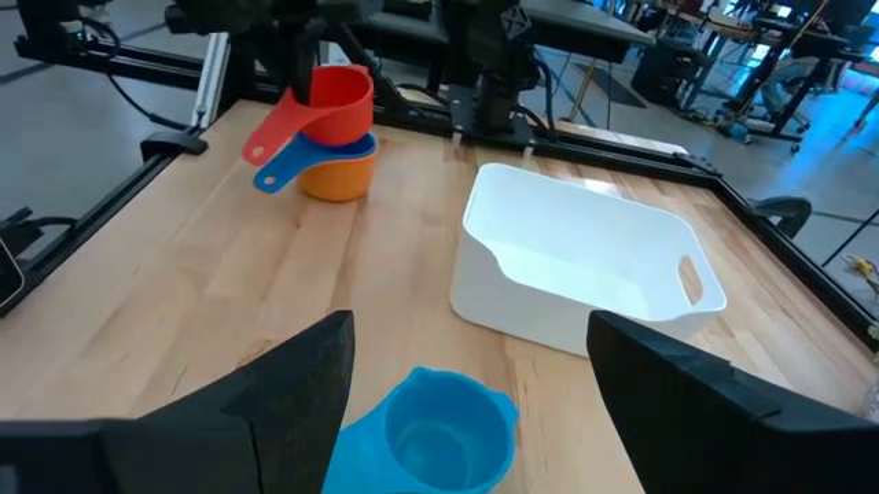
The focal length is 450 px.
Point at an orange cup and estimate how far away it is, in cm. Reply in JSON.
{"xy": [342, 176], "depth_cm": 43.9}
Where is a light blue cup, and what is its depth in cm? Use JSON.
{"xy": [440, 432], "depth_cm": 27.3}
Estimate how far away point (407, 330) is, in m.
0.339
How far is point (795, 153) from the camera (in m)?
3.801
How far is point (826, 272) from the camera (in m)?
0.516
